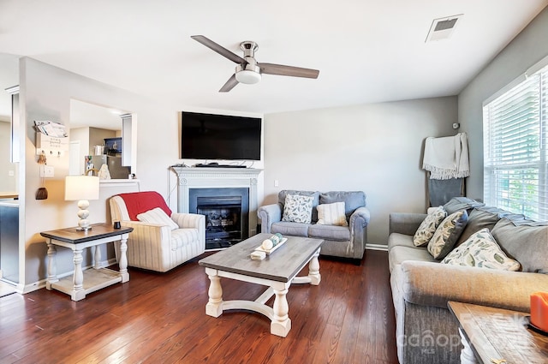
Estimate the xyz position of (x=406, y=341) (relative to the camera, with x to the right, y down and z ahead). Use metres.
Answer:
(0.74, 0.89, 1.42)

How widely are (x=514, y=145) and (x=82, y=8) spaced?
3.66 m

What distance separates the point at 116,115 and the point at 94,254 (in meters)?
3.03

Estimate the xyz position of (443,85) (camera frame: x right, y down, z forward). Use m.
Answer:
(2.17, -1.24, 3.26)

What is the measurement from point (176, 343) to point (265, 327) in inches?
25.4

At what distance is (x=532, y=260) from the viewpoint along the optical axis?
1.31 m

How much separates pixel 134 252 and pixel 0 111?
13.6 ft

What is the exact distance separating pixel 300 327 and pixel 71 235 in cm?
233

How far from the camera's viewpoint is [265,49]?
7.72 ft

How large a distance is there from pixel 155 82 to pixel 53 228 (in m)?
2.05

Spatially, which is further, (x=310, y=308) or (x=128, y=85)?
(x=128, y=85)

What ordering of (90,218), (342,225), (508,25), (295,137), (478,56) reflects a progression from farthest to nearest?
(295,137) → (342,225) → (90,218) → (478,56) → (508,25)

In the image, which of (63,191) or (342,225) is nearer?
(63,191)

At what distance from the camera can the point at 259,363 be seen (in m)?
1.60

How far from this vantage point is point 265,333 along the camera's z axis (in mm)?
1900

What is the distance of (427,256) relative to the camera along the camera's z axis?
7.38 ft

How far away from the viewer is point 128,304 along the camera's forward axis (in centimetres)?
233

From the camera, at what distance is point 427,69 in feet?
9.18

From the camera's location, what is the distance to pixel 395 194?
403 cm

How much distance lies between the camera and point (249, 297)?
8.01 ft

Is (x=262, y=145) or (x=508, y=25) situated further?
(x=262, y=145)

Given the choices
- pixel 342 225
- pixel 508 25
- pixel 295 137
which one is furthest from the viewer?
pixel 295 137

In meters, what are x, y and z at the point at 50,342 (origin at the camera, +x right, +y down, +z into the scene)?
(-1.59, 1.14, 1.80)
